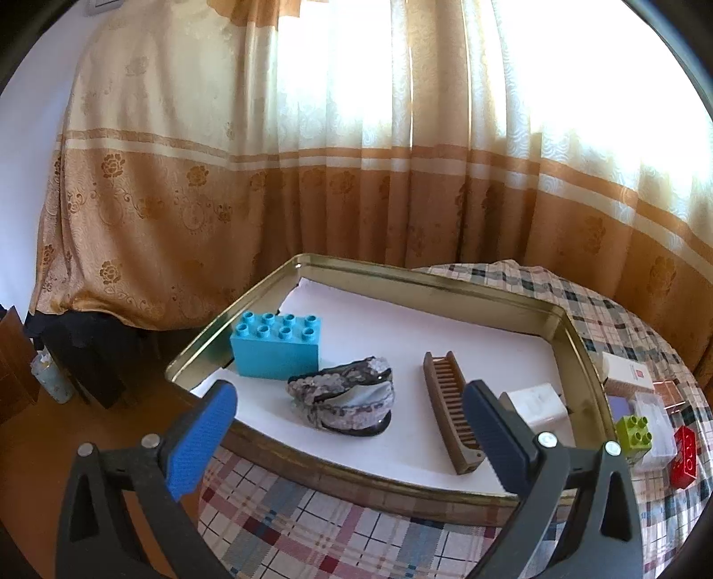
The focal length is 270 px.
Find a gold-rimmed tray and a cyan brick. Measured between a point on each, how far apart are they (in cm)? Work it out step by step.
Gold-rimmed tray: at (450, 285), depth ≈ 25.0 cm
Cyan brick: at (276, 348), depth ≈ 17.6 cm
Gap across the image ≈ 15.4 cm
Depth gap = 25.0 - 17.6 = 7.4 cm
Straight-line distance = √(gap across the image² + depth gap²) = √(15.4² + 7.4²) = 17.1 cm
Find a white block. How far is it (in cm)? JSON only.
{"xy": [537, 403], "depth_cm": 14.6}
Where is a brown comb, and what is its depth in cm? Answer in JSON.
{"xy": [450, 410], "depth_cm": 15.7}
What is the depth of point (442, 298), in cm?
25.8
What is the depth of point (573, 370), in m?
0.169
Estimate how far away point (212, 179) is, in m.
0.817
